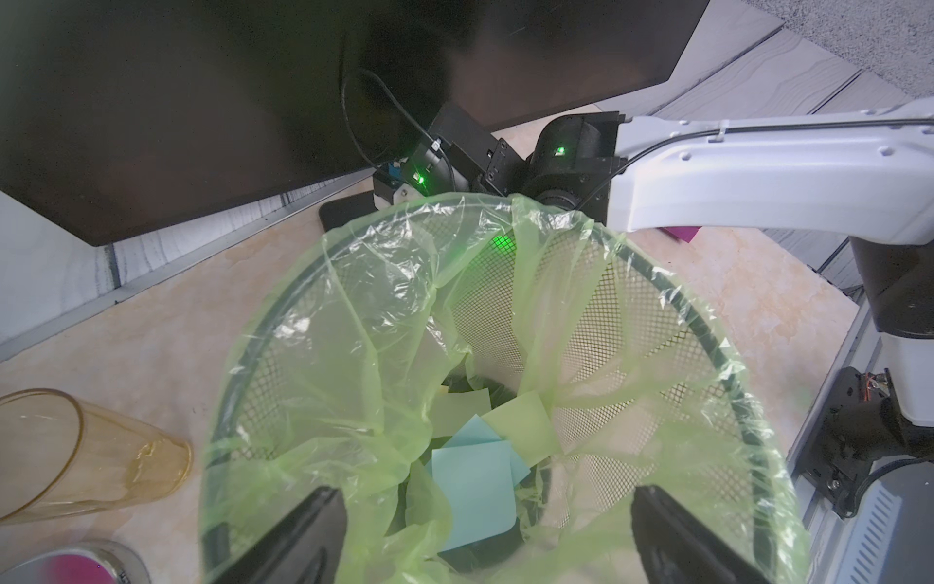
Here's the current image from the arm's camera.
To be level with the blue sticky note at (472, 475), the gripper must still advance 12.6 centimetres.
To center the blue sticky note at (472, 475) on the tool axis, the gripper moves 0.2 centimetres to the left and 16.4 centimetres down.
